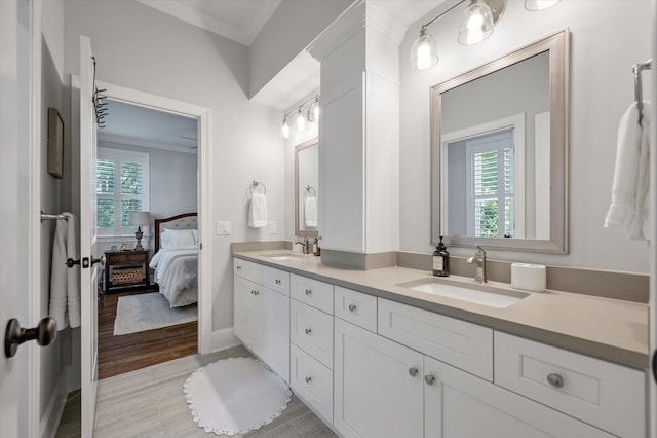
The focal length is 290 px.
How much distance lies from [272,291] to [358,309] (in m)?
0.89

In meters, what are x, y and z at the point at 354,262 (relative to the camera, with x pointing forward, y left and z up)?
(1.80, -0.16, -0.27)

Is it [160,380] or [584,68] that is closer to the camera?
[584,68]

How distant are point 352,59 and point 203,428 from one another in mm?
2357

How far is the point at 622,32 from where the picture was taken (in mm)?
1069

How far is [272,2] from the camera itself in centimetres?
236

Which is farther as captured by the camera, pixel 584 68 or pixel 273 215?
pixel 273 215

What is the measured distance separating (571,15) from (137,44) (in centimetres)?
282

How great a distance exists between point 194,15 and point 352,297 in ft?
8.98

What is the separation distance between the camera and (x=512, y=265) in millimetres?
1272

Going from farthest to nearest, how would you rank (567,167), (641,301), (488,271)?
1. (488,271)
2. (567,167)
3. (641,301)

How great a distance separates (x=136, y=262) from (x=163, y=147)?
231cm

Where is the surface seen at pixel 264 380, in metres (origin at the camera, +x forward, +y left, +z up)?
(2.13, 0.47, -1.19)

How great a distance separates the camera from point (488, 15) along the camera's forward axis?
49.0 inches

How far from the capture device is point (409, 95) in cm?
182

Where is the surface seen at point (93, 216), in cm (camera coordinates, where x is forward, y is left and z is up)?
(185, 151, 2)

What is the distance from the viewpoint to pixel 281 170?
3107 millimetres

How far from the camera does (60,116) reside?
1.79m

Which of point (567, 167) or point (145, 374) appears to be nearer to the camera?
point (567, 167)

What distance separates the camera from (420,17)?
174cm

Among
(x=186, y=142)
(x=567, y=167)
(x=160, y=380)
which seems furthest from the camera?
(x=186, y=142)

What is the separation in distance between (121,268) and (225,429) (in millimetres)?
4353

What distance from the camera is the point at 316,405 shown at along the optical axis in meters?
1.61
